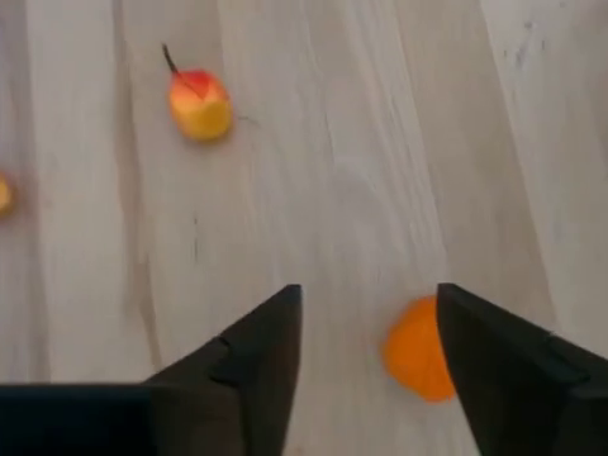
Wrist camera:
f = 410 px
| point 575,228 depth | 0.198 m |
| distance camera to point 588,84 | 0.209 m |
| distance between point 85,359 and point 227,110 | 0.130 m |
